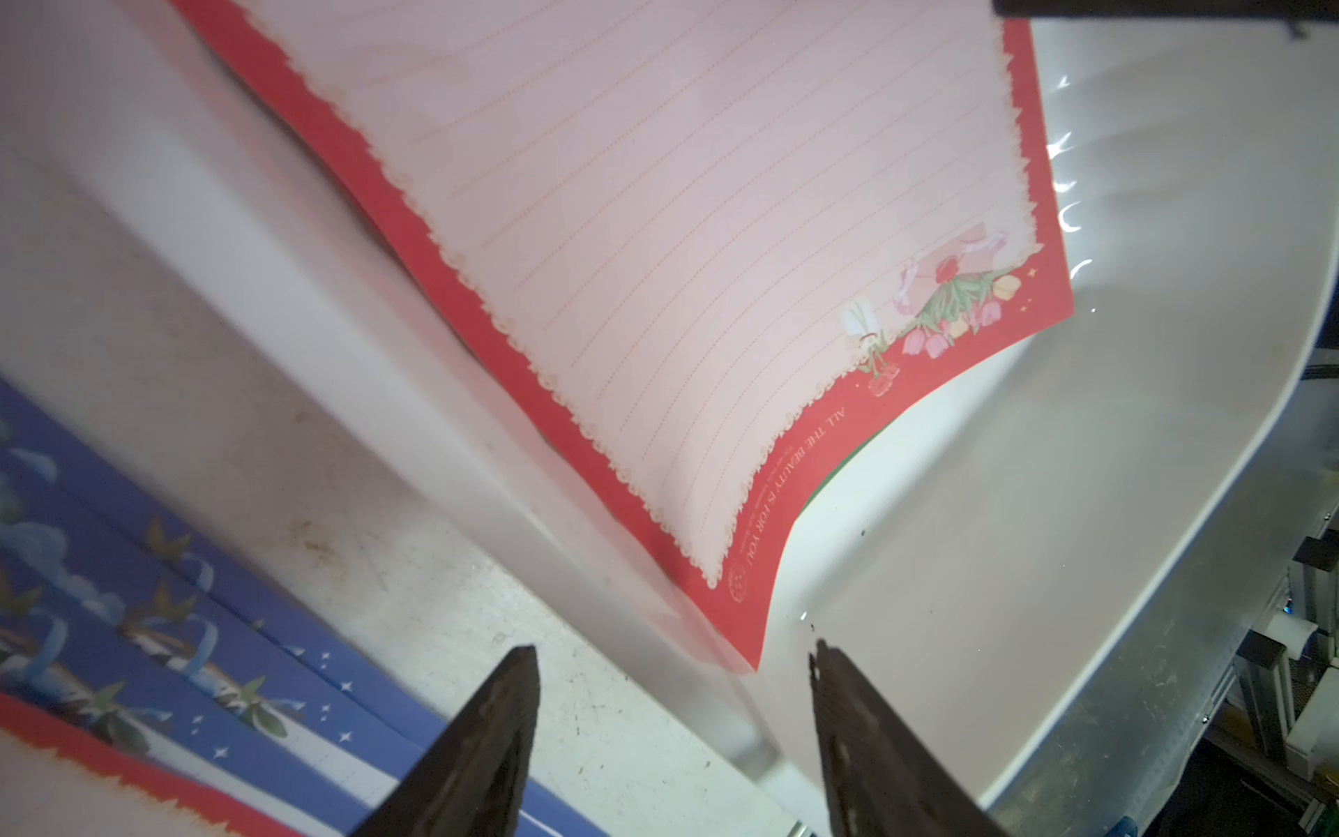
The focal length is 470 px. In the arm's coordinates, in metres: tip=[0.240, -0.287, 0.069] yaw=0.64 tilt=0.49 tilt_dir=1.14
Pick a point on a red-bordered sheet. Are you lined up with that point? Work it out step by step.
Red-bordered sheet: pixel (718, 210)
Going straight down, the gripper lands at: (672, 676)
Offset right in the picture ≈ 0.037 m
Offset up in the picture ≈ 0.091 m
Picture right, in the arm's axes = (cos(yaw), sin(yaw)) = (cos(0.64), sin(0.64)) = (0.802, 0.597)
Picture up, in the arm's axes = (-sin(yaw), cos(yaw)) = (-0.597, 0.802)
Move = offset right · picture right + offset up · picture up = 0.037 · (0.802, 0.597) + 0.091 · (-0.597, 0.802) = (-0.025, 0.095) m
New position = tip + move = (0.240, -0.287) + (-0.025, 0.095) = (0.215, -0.192) m
Length of the move = √((-0.025)² + 0.095²) = 0.098 m
Lined up (within 0.02 m)? 0.098 ≥ 0.02, so no
